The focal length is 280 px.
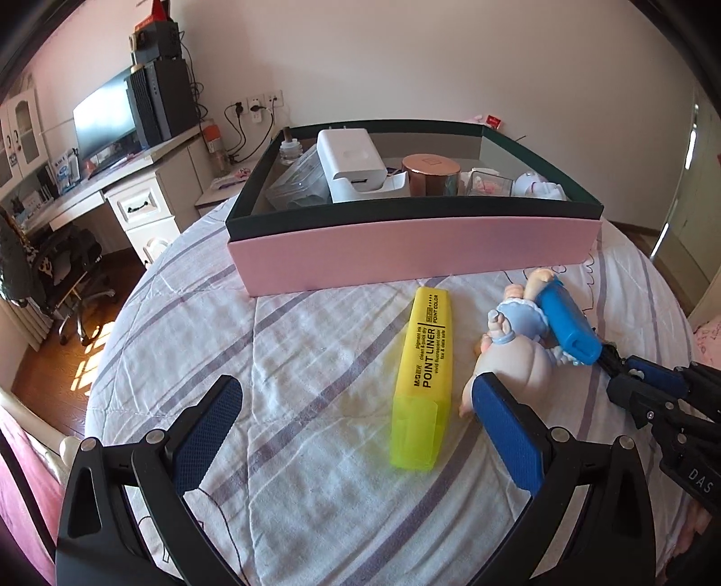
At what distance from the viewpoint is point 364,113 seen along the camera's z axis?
108.7 cm

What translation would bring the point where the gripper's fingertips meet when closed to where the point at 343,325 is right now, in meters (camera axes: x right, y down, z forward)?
(-0.006, -0.019, 0.027)

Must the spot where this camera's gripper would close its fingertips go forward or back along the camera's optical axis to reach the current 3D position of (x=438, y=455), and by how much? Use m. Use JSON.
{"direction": "back", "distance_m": 0.028}

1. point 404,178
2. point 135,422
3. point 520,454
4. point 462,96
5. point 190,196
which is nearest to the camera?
point 520,454

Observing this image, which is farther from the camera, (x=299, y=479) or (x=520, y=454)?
(x=299, y=479)

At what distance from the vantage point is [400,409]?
10.9cm

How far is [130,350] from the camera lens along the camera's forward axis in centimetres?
14.5

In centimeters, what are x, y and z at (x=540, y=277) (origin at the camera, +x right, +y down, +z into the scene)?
(9.3, -1.0, 11.6)

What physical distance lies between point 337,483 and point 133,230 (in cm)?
120.2

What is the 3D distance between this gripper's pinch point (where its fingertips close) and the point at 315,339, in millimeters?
32

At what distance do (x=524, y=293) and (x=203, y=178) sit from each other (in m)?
1.28

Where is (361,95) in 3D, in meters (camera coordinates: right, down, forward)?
(0.033, -0.916, 1.023)

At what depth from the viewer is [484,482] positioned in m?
0.09

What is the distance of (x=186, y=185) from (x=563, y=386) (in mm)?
1216

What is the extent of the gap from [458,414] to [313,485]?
0.07m

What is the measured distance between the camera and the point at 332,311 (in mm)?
165

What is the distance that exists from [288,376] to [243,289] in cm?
8.0

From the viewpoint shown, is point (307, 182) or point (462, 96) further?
point (462, 96)

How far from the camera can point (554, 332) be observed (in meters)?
0.10

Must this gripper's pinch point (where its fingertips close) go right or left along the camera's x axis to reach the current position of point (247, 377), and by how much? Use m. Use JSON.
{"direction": "left", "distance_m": 0.056}

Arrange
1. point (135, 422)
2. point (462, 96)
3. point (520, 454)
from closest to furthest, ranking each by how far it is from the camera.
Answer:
point (520, 454)
point (135, 422)
point (462, 96)

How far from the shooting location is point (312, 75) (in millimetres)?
935

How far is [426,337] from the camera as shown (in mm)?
134

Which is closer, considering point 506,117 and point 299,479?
point 299,479

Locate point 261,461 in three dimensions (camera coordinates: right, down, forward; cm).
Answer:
(-4.2, 7.4, 10.4)

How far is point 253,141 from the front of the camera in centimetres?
112.2

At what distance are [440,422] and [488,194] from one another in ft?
0.50
